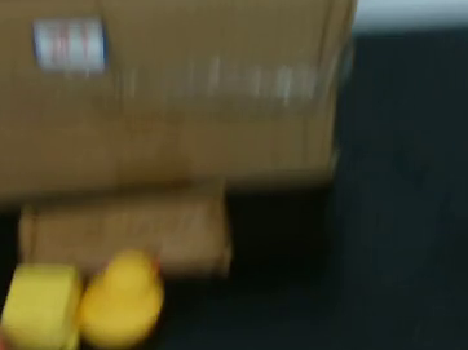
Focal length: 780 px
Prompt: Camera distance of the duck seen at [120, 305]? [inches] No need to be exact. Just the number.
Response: 18

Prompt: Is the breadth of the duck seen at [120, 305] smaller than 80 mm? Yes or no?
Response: yes

